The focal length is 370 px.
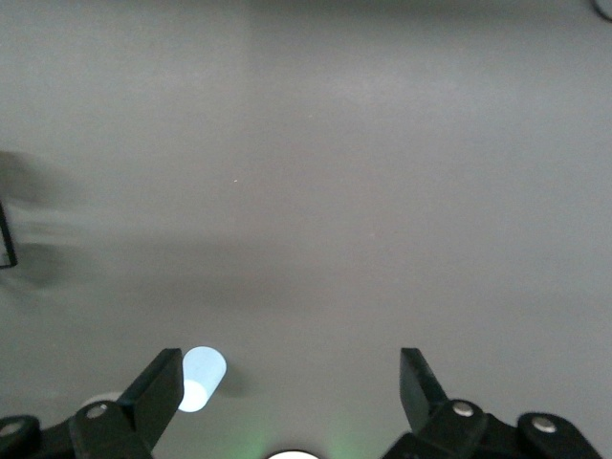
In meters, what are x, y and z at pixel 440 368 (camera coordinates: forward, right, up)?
(0.638, 0.228, -0.239)

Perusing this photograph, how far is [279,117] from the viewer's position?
540mm

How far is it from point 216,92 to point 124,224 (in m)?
0.253

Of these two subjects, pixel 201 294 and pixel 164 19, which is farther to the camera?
pixel 201 294

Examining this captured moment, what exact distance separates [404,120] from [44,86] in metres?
0.528

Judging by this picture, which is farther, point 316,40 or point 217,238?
point 217,238

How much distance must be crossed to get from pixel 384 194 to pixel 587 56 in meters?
0.335

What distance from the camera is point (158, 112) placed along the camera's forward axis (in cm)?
54.1

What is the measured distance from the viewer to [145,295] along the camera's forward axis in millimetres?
614

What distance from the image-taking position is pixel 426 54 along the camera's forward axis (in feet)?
1.691

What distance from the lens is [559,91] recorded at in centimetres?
52.3

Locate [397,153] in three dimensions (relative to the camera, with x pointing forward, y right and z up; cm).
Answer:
(55.0, 13.2, 11.5)

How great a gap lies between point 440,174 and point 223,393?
0.525 m

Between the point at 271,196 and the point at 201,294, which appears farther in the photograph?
the point at 201,294

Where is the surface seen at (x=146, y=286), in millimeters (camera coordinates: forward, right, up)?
(610, -268, -92)

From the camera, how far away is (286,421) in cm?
67.1

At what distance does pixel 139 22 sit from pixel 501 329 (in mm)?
731

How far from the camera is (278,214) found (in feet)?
1.889

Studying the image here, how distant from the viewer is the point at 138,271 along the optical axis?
60.4 cm

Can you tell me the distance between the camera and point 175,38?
51.6 cm

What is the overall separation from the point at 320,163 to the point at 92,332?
0.486 metres
